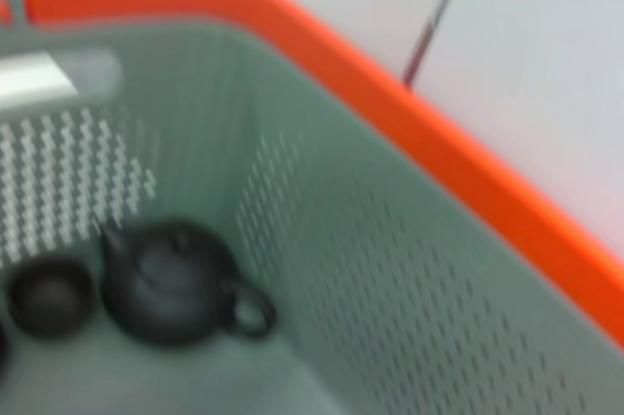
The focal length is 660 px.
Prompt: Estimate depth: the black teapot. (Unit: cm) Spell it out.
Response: thirty-six centimetres

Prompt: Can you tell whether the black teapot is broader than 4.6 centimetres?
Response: yes

